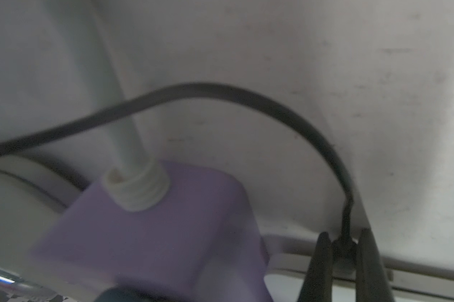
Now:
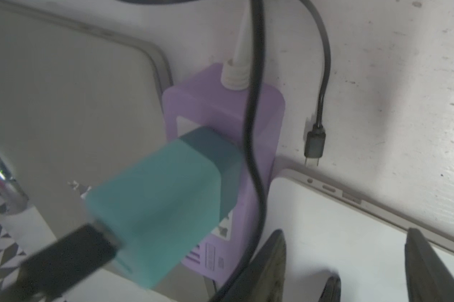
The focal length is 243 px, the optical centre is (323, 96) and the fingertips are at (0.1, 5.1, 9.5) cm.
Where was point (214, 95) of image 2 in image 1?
[114, 233]
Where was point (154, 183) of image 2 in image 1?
out of view
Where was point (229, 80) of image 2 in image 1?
[128, 200]
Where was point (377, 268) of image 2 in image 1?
out of view
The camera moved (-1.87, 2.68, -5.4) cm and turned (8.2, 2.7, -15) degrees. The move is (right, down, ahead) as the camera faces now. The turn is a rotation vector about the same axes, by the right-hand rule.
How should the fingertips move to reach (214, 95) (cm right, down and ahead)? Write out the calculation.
Same point in image 1: (114, 233)
Lens distortion: small
Without the rotation = (114, 233) rotated by (-8.2, -2.7, 15) degrees = (37, 220)
Disparity in x = 37 − 214 = -177 px
Pixels from centre = 37 − 323 = -286 px
Depth = (focal length × move right − pixels from centre × move ahead) ÷ disparity = (243 × (-1.87) − (-286) × (-5.4)) ÷ (-177) = (-454.41 − 1544.4) ÷ (-177) = -1998.81 ÷ (-177) = 11.3 cm
Right of the camera = (x − centre x) × depth ÷ focal length = (214 − 323) × 11.3 ÷ 243 = -5.1 cm
Down from the camera = (y − centre y) × depth ÷ focal length = (95 − 96) × 11.3 ÷ 243 = 0.0 cm
From the fingertips = (right, down, depth) − fingertips = (-5.1, 0.0, 11.3) − (0.1, 5.1, 9.5) = (-5.2, -5.1, 1.8) cm
Between the fingers? no
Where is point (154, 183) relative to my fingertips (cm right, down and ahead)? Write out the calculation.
Same point in image 1: out of view, so can't triangulate
Depth by eye ≈ 8.8 cm
Right of the camera ≈ -6.2 cm
Down from the camera ≈ 2.9 cm
From the fingertips = (right, down, depth) − fingertips = (-6.2, 2.9, 8.8) − (0.1, 5.1, 9.5) = (-6.3, -2.2, -0.7) cm
Between the fingers? no
